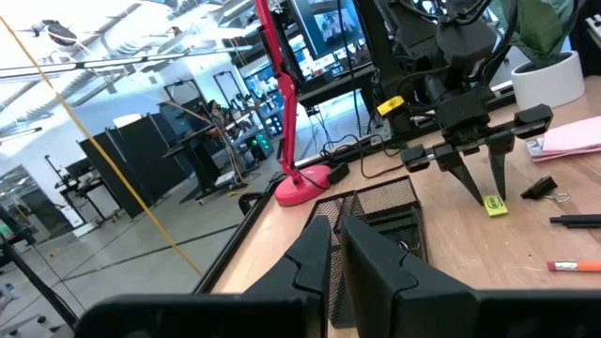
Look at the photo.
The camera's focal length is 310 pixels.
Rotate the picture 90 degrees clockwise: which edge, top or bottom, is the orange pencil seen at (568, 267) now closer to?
bottom
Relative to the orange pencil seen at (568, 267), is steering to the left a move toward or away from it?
away from
